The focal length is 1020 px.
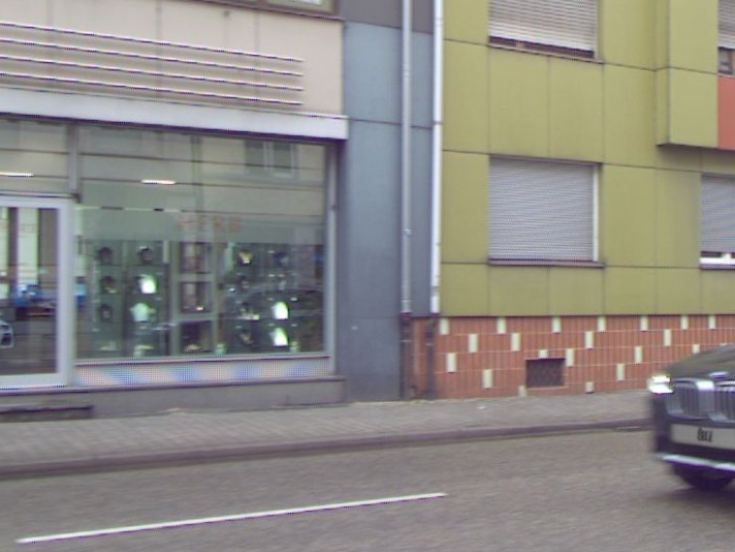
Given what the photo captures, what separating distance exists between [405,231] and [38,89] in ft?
16.3

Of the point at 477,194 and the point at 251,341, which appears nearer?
the point at 251,341

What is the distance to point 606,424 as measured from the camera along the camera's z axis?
11.9 m

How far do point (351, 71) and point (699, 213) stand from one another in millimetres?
6838

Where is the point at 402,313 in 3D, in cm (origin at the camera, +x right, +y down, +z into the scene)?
(49, 49, 1385)

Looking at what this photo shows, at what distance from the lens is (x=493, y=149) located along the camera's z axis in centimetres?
1487

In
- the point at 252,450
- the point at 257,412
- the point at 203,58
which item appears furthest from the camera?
the point at 203,58

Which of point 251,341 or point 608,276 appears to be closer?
point 251,341

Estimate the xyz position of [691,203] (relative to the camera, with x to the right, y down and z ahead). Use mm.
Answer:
(5355, -1161, 16491)

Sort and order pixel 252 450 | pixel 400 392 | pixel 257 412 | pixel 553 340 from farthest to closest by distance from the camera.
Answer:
pixel 553 340 > pixel 400 392 > pixel 257 412 > pixel 252 450

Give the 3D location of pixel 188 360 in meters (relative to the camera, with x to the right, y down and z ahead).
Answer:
(-2.25, 1.02, 13.01)

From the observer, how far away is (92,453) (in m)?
9.65

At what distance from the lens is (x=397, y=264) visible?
45.5 ft

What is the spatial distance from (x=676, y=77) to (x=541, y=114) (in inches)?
103

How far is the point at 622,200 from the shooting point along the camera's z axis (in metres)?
15.8

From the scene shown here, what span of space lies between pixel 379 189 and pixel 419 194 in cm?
62

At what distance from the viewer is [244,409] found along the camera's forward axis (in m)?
11.8

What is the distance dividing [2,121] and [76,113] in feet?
2.70

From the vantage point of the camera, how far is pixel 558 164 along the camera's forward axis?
1543cm

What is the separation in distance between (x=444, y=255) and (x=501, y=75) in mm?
2708

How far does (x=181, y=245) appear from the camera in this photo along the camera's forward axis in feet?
44.4

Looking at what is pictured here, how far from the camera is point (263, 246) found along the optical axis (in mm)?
34821

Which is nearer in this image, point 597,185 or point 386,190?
point 386,190
